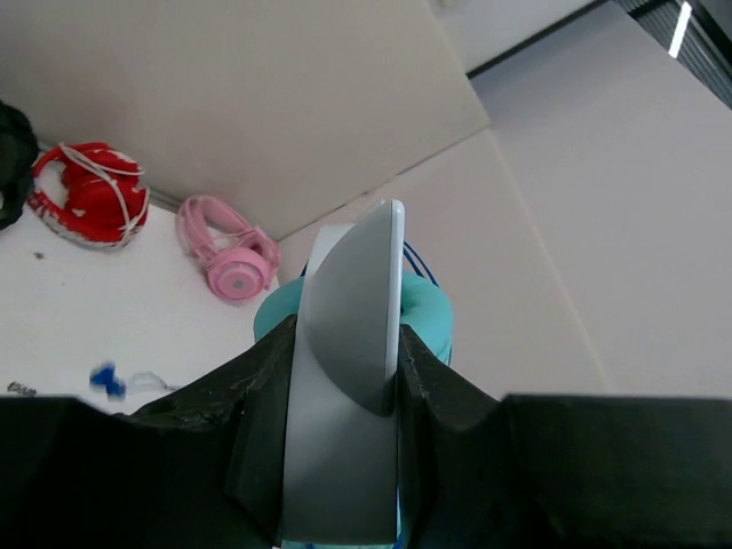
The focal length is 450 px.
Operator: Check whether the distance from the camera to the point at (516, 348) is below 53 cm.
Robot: nope
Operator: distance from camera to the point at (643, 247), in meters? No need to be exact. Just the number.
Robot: 0.73
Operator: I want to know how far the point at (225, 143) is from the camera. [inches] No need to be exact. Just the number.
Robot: 29
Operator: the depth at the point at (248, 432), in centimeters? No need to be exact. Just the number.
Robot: 8
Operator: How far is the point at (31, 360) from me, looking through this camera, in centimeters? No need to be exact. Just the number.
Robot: 48
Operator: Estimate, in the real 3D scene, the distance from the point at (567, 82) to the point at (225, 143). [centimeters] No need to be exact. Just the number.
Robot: 63
